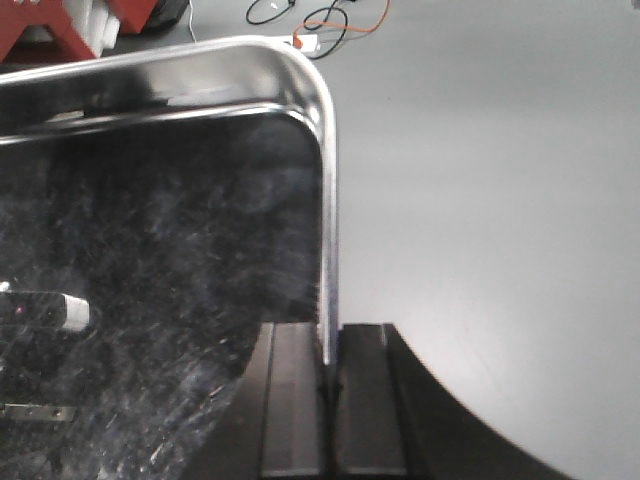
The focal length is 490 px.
Relative to the camera, is the point at column 603, row 311 farther off than the point at column 505, row 103? Write 1 for yes and 0 for no. 0
I'm trying to tell which is farther from the camera, the point at column 514, row 192 or the point at column 153, row 391. point at column 514, row 192
From the point at column 502, row 246, how far is the point at column 514, row 192 in centimeters? Just the number. 23.3
distance camera the point at column 521, row 79
In centimeters, please. Just the number. 153.5
What's the range from the camera to the point at column 502, row 246 in centimeters? Just the number. 112.7
Work out how far the point at column 591, row 315 is from the camera's viewpoint. In centimeters, please. Just the number. 114.5
